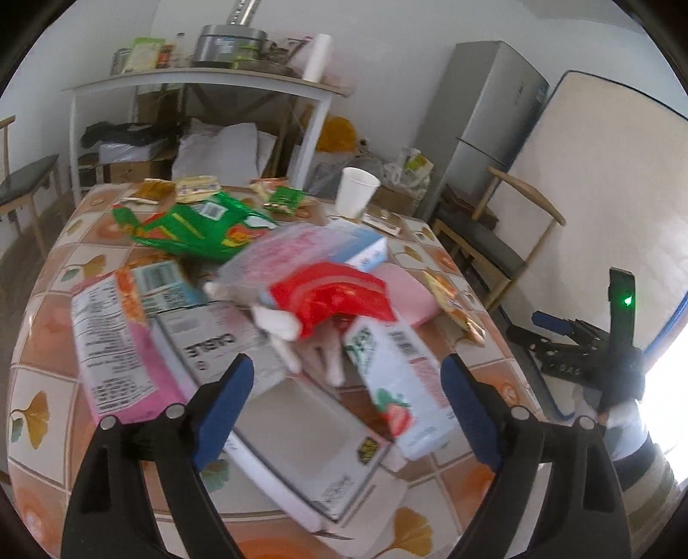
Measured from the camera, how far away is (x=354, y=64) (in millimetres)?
1421

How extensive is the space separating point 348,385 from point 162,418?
184 millimetres

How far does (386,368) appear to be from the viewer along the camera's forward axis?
0.20 m

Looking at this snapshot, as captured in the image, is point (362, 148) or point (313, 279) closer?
point (313, 279)

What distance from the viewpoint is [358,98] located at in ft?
5.31

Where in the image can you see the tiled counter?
(72, 259)

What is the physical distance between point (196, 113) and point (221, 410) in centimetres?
209.6

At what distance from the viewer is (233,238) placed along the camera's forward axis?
0.32 metres

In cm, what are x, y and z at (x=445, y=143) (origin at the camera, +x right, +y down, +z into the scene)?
(69.5, -101.2, 153.7)

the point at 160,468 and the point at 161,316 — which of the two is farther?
the point at 161,316

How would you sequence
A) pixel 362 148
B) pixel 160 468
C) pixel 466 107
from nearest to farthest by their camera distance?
pixel 160 468
pixel 466 107
pixel 362 148

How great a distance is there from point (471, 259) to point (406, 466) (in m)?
1.58

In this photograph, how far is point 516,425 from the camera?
0.203ft

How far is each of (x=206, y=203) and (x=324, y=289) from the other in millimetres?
271

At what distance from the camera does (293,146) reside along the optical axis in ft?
4.71

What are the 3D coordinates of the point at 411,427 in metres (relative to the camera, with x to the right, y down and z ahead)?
(0.047, 0.097, 0.167)

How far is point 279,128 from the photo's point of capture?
137.7cm

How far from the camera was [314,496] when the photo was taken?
123 millimetres
